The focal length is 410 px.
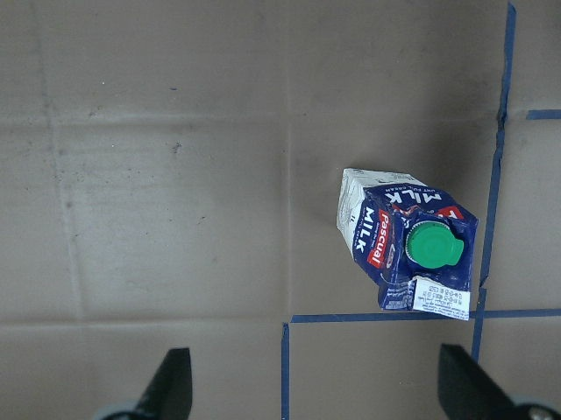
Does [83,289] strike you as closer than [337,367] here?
Yes

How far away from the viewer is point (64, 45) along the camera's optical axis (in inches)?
16.04

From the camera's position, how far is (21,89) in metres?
0.417

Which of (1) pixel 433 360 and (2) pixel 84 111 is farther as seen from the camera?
(1) pixel 433 360

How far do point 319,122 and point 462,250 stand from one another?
0.215 metres

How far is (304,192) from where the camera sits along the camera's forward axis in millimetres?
449

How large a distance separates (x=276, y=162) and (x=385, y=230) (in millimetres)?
173

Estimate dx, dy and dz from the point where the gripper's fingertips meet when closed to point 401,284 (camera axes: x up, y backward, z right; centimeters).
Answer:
(0.7, -11.9, 7.0)

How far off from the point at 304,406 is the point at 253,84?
1.297ft

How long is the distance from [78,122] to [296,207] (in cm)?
24.8

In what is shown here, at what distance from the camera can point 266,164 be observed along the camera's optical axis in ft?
1.446

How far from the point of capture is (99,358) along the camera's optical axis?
49.2 centimetres

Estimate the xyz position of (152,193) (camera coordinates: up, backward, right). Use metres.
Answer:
(0.019, -0.446, -0.142)

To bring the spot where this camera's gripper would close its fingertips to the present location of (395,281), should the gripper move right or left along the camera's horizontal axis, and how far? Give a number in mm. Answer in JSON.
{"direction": "right", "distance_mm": 66}

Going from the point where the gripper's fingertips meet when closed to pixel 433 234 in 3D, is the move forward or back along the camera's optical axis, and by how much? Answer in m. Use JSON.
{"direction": "forward", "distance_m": 0.108}

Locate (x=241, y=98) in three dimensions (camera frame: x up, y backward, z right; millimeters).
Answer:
(118, -424, -42)

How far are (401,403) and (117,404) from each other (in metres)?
0.359

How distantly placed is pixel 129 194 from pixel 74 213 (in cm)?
6.5

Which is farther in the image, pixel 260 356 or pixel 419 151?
pixel 260 356

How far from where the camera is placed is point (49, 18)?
0.401 meters

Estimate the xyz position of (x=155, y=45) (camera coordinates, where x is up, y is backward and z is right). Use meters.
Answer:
(0.168, -0.409, -0.127)

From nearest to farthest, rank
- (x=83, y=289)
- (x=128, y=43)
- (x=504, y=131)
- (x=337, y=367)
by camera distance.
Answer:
(x=128, y=43)
(x=504, y=131)
(x=83, y=289)
(x=337, y=367)

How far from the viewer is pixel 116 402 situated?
19.99 inches

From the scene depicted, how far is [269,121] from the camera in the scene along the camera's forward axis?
1.411ft

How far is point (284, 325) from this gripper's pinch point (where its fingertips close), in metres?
0.337

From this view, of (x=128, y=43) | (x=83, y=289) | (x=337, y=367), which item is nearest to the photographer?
(x=128, y=43)

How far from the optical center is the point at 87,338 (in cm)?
48.5
